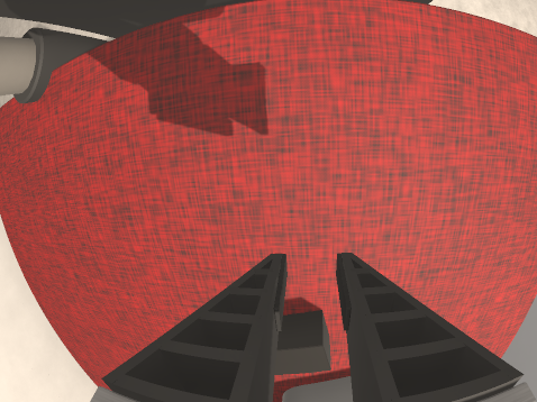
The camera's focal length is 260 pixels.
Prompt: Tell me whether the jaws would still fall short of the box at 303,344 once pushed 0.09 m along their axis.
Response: no

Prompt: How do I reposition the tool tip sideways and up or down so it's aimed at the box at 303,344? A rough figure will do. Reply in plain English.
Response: About 0.00 m left and 0.13 m down.

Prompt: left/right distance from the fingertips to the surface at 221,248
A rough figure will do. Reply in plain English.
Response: From here, 0.08 m left.

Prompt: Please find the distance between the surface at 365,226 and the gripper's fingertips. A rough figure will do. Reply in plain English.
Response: It's 0.12 m.

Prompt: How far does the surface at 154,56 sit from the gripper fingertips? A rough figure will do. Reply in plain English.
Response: 0.20 m away.

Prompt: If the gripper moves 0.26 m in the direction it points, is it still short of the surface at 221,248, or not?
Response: no

